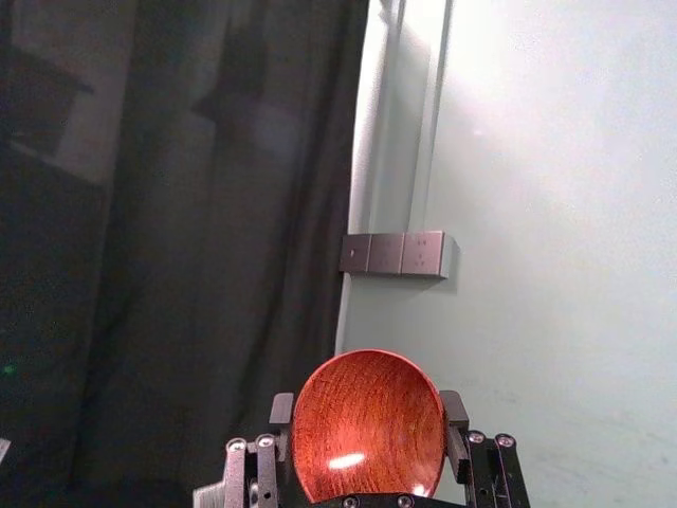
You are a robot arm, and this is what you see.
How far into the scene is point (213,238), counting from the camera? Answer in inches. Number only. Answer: 34
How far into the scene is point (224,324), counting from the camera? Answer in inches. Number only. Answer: 34
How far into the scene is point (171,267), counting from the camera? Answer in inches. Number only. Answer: 32
